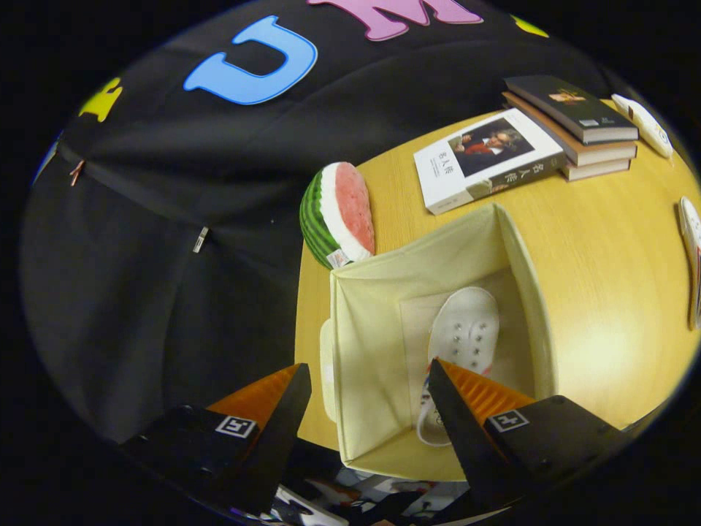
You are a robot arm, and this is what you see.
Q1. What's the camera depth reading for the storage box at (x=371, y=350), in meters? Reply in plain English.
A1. The depth is 0.289 m.

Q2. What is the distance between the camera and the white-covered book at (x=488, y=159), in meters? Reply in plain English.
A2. That's 0.320 m.

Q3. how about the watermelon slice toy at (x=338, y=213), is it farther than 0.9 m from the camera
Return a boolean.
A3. false

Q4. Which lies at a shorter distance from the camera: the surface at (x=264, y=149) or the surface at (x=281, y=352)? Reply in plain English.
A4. I'd say the surface at (x=264, y=149).

